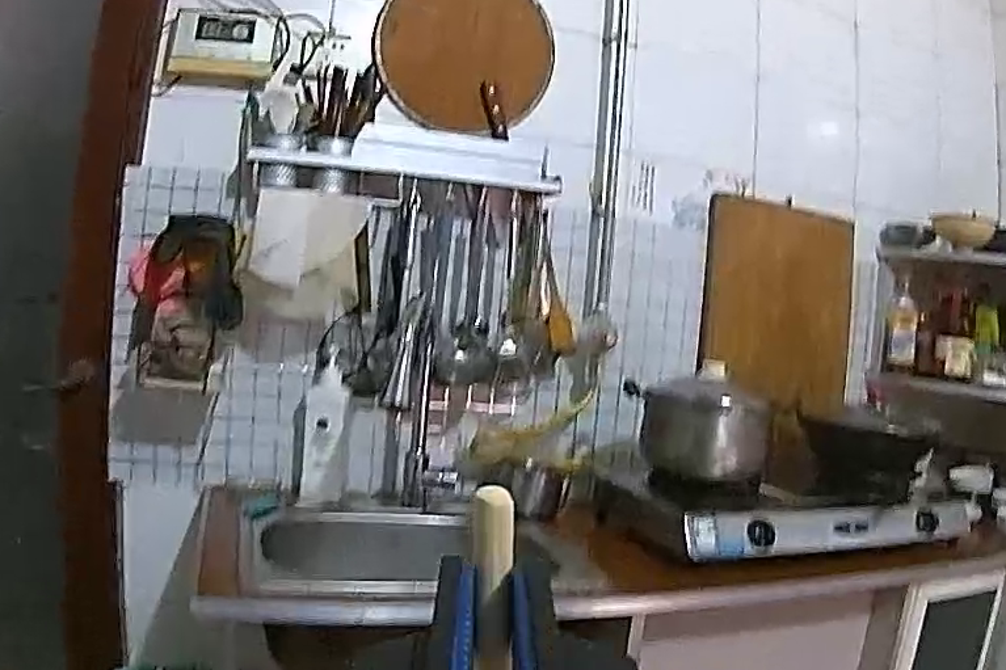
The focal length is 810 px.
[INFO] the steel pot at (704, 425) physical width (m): 0.23
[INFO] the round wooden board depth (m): 1.50
